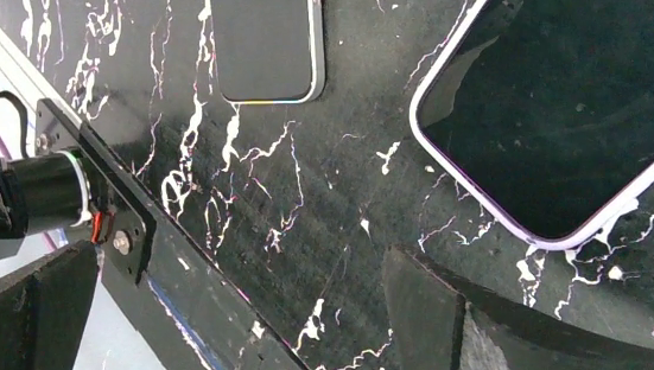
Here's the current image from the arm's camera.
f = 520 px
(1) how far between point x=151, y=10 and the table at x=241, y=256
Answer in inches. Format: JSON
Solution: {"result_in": 6.5}
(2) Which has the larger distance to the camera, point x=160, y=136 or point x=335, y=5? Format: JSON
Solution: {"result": "point x=160, y=136"}
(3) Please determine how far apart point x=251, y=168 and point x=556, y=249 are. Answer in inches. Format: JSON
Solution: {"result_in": 6.3}
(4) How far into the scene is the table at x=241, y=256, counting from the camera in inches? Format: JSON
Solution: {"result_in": 11.9}
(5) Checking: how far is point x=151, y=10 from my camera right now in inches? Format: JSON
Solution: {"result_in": 12.4}
